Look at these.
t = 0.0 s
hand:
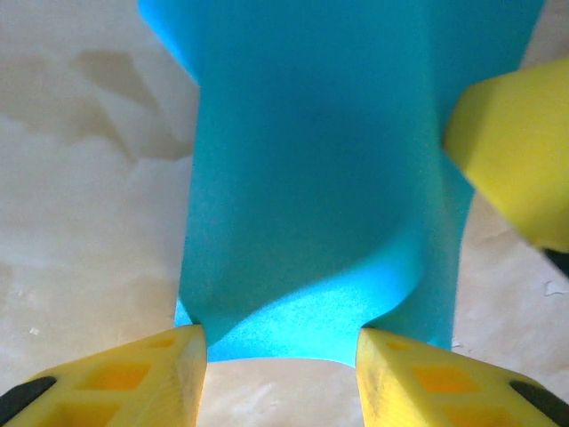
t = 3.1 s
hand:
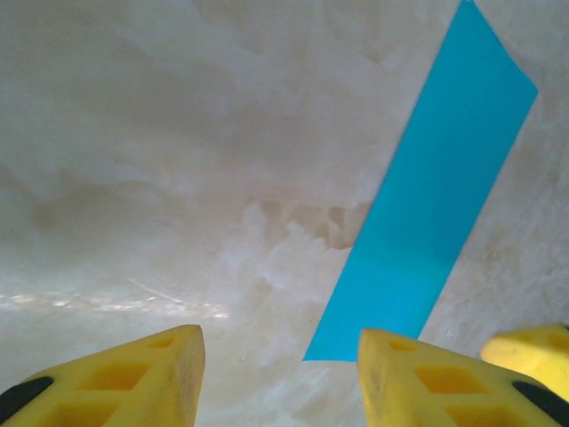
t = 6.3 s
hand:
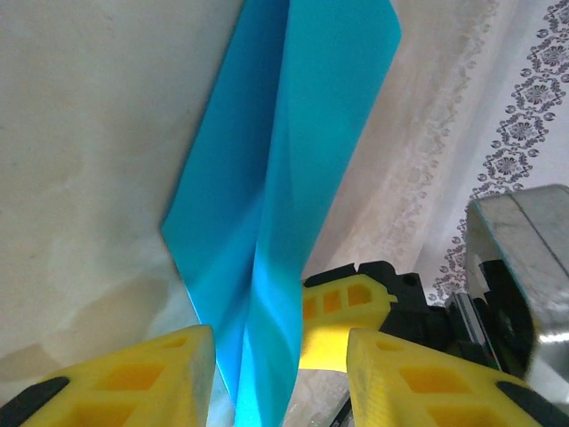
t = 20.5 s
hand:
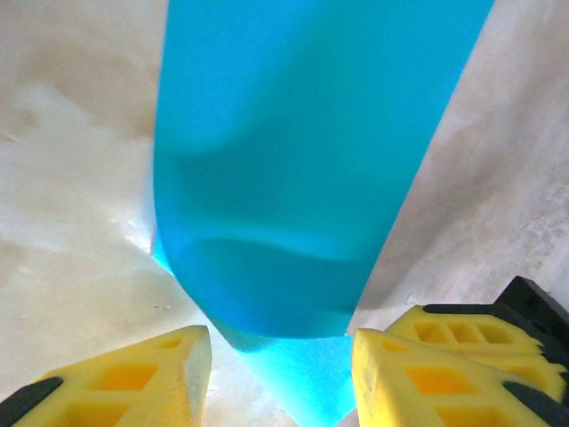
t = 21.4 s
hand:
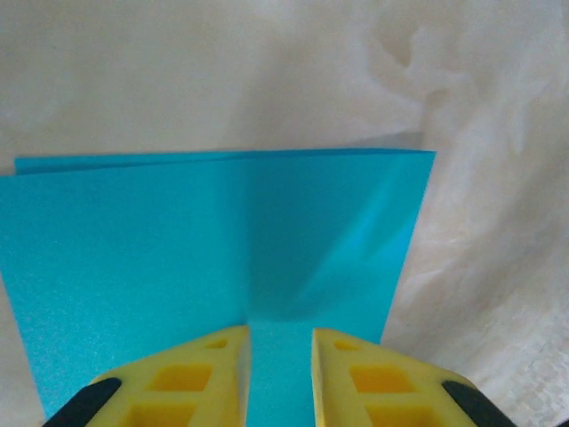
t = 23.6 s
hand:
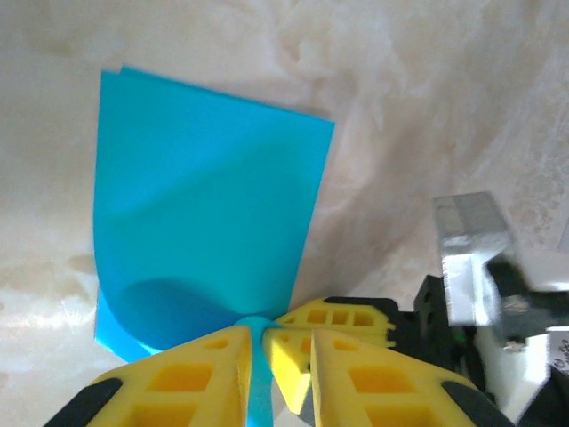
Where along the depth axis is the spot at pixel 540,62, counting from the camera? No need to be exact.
290 mm
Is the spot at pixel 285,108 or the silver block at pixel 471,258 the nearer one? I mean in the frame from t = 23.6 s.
the silver block at pixel 471,258
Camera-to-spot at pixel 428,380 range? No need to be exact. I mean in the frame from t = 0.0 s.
70 mm
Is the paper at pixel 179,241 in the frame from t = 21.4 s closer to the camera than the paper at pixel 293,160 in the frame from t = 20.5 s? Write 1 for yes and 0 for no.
1
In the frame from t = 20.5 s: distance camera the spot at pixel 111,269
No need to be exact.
81 mm
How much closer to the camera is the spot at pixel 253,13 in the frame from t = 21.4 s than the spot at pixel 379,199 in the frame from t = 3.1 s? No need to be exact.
112 mm
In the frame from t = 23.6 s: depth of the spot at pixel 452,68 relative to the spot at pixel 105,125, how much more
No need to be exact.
105 mm
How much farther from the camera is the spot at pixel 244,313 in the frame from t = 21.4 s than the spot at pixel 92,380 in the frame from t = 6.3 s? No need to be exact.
28 mm
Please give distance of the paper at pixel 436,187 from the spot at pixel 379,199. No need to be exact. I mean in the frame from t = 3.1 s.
46 mm
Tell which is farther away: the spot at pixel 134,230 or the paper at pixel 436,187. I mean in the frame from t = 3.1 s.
the paper at pixel 436,187
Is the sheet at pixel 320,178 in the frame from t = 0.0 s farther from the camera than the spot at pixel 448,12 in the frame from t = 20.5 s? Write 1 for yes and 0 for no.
0
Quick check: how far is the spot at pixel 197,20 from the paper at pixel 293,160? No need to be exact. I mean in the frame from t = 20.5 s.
43 mm
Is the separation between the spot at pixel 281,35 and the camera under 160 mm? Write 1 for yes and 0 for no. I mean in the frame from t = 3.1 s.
1
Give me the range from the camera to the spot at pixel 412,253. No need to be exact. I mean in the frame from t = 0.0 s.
94 mm
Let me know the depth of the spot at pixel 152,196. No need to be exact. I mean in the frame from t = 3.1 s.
116 mm
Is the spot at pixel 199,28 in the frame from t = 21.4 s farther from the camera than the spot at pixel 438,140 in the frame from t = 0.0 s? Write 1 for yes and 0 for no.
0
